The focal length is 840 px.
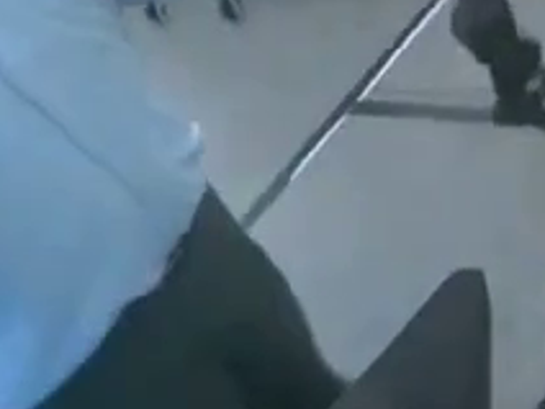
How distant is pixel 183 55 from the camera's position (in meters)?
3.831

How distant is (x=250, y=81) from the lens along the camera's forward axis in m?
3.360

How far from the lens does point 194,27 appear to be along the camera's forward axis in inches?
157.91

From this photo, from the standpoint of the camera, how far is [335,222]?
2.542 meters

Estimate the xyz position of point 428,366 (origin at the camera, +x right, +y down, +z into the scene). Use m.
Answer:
(0.014, 0.015, 0.077)

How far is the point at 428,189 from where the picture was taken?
2.433 meters

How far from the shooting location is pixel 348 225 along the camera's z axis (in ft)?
8.239

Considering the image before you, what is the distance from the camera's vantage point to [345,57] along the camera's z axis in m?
3.120

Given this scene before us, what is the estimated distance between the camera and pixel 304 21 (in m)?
3.503

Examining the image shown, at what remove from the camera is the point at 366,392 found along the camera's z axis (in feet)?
0.238
